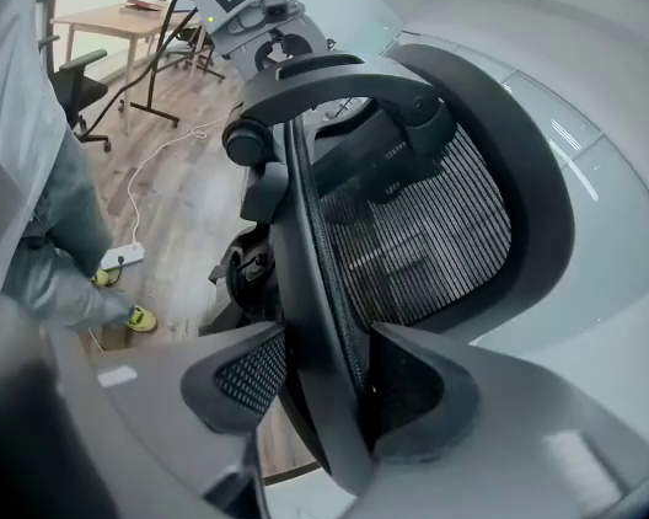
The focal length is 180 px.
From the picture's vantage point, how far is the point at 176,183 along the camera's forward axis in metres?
1.126

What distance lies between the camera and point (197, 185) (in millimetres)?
1231

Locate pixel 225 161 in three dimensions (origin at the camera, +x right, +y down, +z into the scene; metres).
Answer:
(-0.922, -0.871, 1.459)

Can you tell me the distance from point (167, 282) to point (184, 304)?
167 mm

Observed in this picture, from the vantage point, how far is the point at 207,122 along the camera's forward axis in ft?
4.776

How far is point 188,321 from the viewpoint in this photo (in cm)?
93.5

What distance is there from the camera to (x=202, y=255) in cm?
111.1

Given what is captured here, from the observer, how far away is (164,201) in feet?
3.416

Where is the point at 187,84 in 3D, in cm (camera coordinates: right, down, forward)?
(-176.9, -210.0, 141.4)

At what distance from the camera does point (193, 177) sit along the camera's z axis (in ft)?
4.020

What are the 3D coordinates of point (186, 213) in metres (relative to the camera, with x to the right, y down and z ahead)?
(-0.978, -0.297, 1.123)

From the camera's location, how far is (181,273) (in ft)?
3.275

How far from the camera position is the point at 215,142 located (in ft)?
4.766
